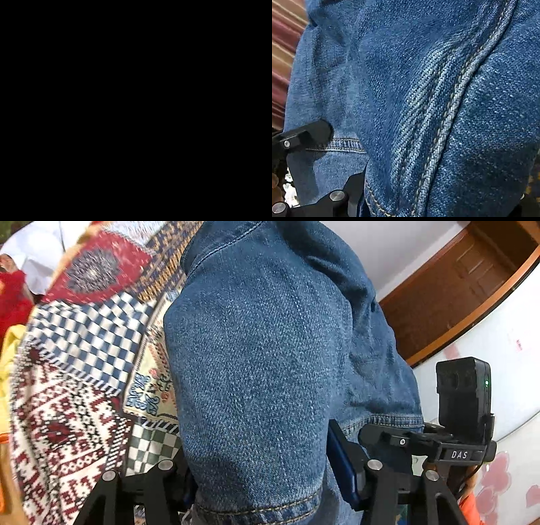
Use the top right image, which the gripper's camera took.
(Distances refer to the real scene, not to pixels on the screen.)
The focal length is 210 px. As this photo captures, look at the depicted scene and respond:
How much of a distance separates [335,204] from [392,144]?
0.125 feet

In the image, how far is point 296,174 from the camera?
0.173 m

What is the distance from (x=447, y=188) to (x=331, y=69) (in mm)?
126

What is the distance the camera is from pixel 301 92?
0.171 meters

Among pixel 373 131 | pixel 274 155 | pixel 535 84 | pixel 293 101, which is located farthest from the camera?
pixel 293 101

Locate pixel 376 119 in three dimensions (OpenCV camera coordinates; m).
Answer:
(-0.010, 0.004, 0.073)

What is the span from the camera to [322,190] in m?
0.148

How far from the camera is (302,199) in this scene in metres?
0.168

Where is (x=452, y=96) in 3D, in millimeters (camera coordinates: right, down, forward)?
(13, -3, 55)

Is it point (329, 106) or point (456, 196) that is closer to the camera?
point (456, 196)

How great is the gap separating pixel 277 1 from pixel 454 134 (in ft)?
6.483

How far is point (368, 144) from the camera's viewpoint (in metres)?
0.075

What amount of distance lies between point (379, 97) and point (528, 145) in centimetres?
5.2

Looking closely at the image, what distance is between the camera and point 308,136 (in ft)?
0.506

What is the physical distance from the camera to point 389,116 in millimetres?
67

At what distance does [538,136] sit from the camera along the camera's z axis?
5.2 cm

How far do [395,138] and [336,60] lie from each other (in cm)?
10.3

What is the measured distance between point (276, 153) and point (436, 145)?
150 millimetres

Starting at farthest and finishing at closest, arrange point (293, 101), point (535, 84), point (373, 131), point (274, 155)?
point (293, 101), point (274, 155), point (373, 131), point (535, 84)

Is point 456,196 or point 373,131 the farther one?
point 373,131

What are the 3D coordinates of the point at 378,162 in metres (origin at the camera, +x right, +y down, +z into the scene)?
(-0.009, 0.018, 0.067)

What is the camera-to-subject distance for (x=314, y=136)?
0.507 ft

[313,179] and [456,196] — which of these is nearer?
[456,196]
